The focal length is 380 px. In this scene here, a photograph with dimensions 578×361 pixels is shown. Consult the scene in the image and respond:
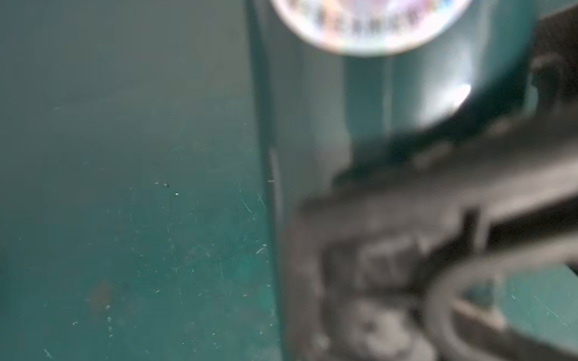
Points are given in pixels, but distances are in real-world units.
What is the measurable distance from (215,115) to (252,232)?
0.09m

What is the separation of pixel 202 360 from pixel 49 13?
269 millimetres

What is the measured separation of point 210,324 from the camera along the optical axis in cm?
28.2

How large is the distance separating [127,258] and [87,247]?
0.087 ft

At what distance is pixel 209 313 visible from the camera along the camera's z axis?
0.28 metres

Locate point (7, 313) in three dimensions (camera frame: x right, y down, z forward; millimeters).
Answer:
(-176, 83, 294)

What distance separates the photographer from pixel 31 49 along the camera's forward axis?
339 millimetres

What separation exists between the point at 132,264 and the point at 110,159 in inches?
2.89

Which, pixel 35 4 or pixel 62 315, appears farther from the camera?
pixel 35 4

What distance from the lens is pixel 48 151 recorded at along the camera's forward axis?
31.9cm

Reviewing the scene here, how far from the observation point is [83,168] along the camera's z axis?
0.31 meters

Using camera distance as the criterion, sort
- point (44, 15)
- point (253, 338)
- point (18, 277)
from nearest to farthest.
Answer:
1. point (253, 338)
2. point (18, 277)
3. point (44, 15)

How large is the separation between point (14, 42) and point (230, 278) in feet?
0.74

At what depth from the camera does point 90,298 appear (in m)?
0.29

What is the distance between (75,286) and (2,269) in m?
0.05

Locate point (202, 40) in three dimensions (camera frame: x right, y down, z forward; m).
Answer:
(-0.062, -0.103, 0.334)

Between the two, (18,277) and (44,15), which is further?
(44,15)

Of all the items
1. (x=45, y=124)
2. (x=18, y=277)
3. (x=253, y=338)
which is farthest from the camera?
(x=45, y=124)

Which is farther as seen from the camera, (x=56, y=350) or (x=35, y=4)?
(x=35, y=4)

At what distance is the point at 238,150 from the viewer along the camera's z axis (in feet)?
1.02

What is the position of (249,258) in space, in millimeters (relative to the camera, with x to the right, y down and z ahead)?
(-26, 54, 291)

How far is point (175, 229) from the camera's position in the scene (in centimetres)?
29.9

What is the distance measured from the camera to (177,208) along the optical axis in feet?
0.99
